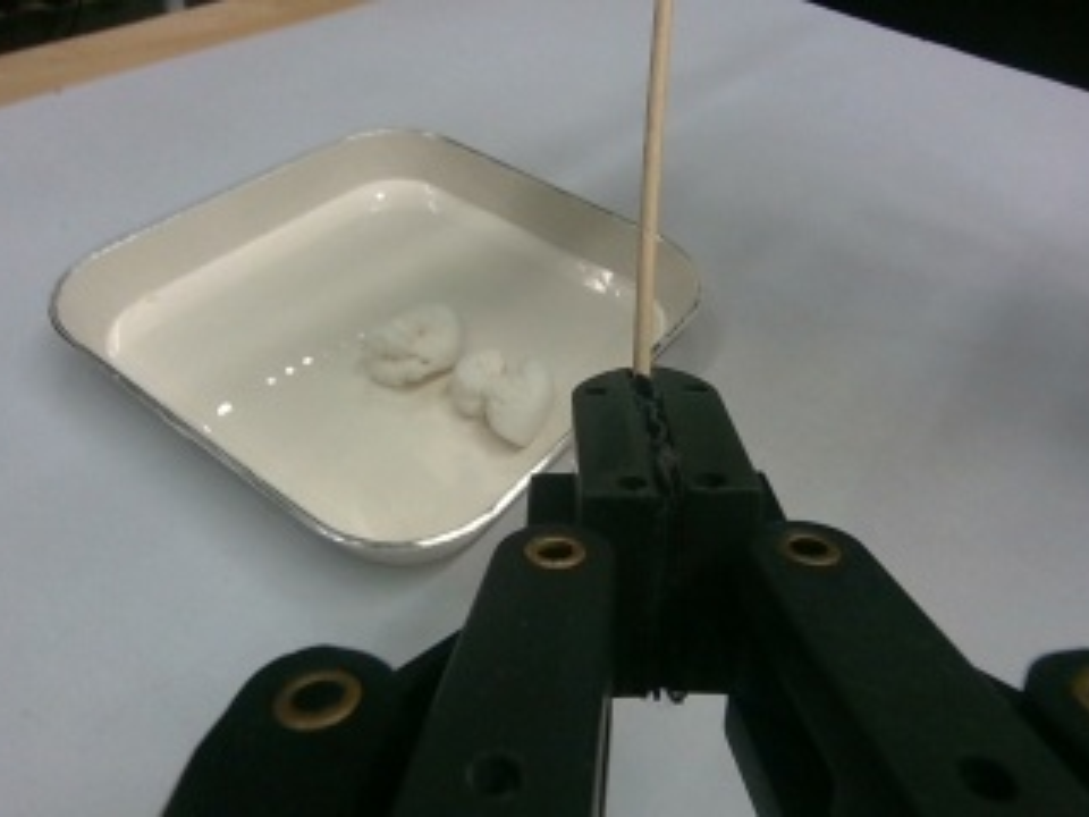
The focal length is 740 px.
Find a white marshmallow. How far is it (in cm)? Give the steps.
Pixel: (416, 345)
Opposite edges: (366, 366), (460, 326)
Span in pixels = √((460 - 366)² + (366 - 326)²) = 102 px
Actual span ≈ 2.9 cm
Depth = focal length × actual span / span in pixels = 740 × 2.9 / 102 = 21.0 cm
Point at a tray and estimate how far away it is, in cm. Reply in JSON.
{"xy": [226, 308], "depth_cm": 23.2}
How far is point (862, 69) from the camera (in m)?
0.42
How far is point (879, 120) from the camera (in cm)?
37.5
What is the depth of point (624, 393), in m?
0.10
